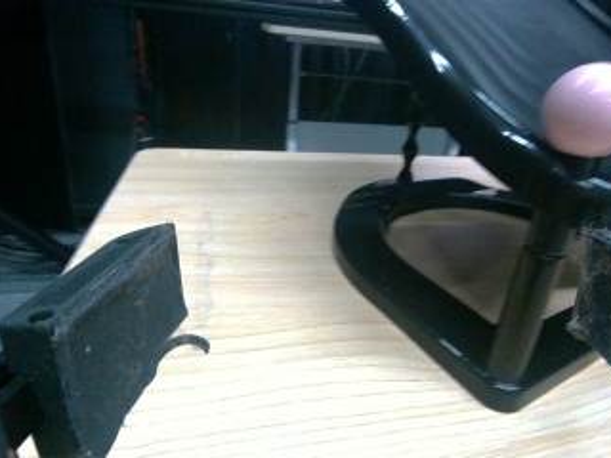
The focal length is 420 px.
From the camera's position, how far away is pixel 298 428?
0.168 meters

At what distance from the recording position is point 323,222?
35.3cm

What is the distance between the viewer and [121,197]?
36.2 centimetres

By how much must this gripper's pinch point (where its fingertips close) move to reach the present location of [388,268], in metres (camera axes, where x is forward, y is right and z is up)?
(0.153, 0.035, -0.018)

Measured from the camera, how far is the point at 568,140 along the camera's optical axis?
5.32 inches

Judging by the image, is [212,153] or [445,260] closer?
[445,260]

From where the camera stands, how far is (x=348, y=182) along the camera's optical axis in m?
0.451

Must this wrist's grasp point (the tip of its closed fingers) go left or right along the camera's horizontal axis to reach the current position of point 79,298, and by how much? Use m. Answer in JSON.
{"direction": "left", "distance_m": 0.054}

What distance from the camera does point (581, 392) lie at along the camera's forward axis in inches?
7.67

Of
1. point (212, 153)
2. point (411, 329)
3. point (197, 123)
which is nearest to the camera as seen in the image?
point (411, 329)

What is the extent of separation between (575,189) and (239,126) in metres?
1.530

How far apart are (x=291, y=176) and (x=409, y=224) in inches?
5.84

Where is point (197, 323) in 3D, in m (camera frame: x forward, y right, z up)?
(0.224, -0.056, -0.050)

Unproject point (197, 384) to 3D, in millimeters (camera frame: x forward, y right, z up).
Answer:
(186, -47, -68)

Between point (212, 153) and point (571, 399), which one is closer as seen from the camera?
point (571, 399)

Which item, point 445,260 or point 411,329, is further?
point 445,260

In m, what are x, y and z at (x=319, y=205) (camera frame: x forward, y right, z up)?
(0.384, 0.014, 0.022)

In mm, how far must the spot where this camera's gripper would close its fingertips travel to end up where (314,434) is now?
94

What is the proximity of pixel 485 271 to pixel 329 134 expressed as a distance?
1.567m

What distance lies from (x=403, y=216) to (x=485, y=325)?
0.579ft

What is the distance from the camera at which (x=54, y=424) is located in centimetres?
6.4

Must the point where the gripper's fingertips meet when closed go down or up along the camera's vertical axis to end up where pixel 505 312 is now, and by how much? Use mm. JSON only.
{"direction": "down", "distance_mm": 29}

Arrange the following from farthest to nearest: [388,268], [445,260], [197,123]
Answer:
[197,123]
[445,260]
[388,268]

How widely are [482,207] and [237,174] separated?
0.252 metres

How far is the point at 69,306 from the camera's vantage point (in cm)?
6.5

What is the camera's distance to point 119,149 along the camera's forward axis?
4.308 feet

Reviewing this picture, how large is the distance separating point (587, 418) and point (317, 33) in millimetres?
1128
